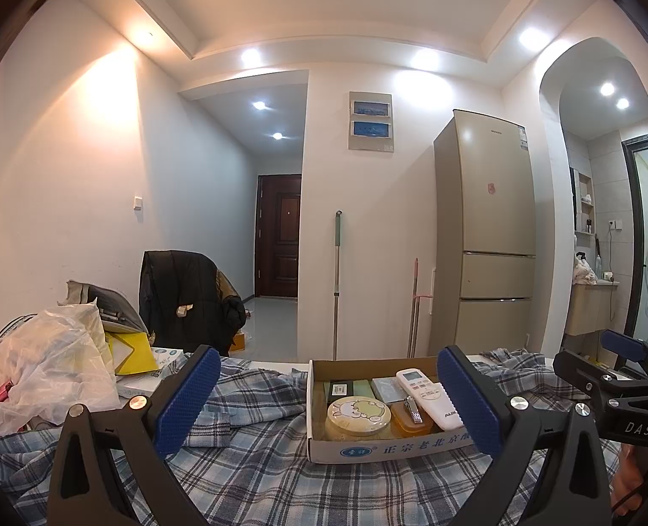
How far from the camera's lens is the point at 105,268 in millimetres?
1281

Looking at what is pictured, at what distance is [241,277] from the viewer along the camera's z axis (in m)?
3.91

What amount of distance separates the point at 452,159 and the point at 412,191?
418mm

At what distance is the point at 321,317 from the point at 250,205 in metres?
2.98

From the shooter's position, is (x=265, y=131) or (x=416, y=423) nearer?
(x=416, y=423)

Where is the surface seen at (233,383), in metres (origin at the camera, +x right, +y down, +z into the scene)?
(-0.130, 0.171, 0.329)

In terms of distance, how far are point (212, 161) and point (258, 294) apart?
247.3 cm

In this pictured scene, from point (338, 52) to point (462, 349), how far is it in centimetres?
222.8

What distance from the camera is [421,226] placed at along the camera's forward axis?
1682 mm

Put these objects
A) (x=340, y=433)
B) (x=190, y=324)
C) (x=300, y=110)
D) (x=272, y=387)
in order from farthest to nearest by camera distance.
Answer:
(x=300, y=110) → (x=190, y=324) → (x=272, y=387) → (x=340, y=433)

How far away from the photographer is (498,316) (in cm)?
119.6

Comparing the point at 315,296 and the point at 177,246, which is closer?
the point at 315,296

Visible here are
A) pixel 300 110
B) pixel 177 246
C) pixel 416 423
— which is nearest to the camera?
pixel 416 423

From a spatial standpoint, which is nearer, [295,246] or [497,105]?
[497,105]

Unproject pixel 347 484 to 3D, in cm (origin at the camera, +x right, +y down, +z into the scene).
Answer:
(2.1, 21.0, 18.1)

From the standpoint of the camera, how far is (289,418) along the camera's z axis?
29.6 cm

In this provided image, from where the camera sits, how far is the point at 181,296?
129.9cm

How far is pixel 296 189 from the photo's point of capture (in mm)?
4308

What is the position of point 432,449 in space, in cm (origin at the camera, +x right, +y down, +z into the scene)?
(11.7, 20.0, 21.1)

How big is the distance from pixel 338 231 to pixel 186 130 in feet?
6.15

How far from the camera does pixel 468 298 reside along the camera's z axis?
121.5 cm

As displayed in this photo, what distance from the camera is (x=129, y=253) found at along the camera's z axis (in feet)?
5.04

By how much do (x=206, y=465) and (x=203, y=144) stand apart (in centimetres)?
298.5
